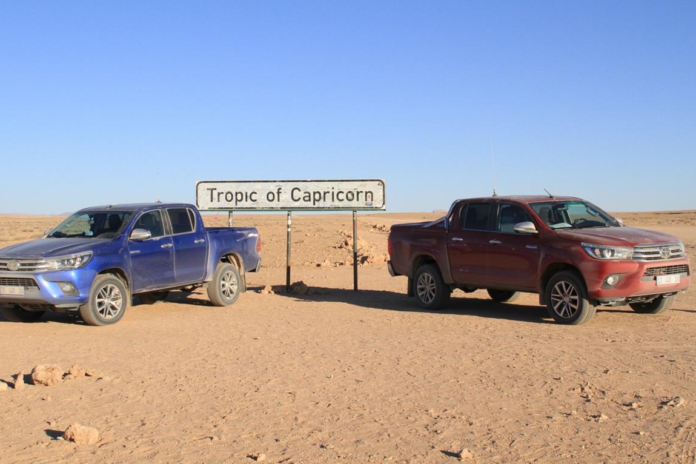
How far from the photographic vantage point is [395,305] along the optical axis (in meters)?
14.8

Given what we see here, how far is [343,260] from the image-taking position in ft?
82.9

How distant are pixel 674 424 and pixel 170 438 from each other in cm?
406

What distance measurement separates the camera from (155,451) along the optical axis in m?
5.81

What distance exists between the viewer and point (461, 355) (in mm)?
9345

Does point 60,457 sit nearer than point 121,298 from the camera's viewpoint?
Yes

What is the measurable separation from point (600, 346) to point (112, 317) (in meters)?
7.36

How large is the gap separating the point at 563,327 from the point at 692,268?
34.8ft

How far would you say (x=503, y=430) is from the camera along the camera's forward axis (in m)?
6.23

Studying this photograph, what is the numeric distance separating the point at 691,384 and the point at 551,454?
2758mm

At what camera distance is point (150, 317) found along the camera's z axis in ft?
43.8

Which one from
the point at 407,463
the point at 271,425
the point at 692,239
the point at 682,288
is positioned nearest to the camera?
the point at 407,463

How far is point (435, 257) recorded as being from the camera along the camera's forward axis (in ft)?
45.2

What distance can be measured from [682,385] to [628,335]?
2883 mm

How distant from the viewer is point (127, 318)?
13112 millimetres

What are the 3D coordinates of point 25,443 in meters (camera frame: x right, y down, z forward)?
(-2.50, 1.65, 6.01)

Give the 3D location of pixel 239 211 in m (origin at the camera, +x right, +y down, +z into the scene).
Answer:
(-2.58, -0.48, 18.40)

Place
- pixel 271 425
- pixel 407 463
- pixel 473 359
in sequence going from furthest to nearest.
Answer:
pixel 473 359 → pixel 271 425 → pixel 407 463

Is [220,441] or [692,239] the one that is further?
[692,239]

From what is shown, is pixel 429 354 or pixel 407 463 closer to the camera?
pixel 407 463

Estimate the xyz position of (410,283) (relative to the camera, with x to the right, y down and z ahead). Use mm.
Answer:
(1167, 949, 14415)

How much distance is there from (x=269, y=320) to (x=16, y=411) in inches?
241

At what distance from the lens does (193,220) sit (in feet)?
46.9
